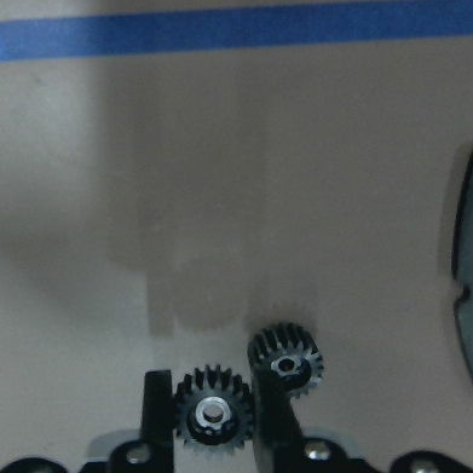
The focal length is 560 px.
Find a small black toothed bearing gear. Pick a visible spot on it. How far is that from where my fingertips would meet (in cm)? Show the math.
Where the fingertips would meet: at (211, 405), depth ~ 16.0 cm
Small black toothed bearing gear: at (281, 347), depth ~ 16.9 cm
Ahead = object depth - fingertip depth = 16.9 - 16.0 = 0.9 cm
Right of the fingertips ~ 2.2 cm
Down from the fingertips ~ -1.4 cm
Straight-line distance = sqrt(ahead**2 + right**2 + down**2) = sqrt(0.9**2 + 2.2**2 + (-1.4)**2) = 2.8 cm
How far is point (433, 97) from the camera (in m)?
0.155
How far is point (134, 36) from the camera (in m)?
0.146
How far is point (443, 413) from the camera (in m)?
0.192
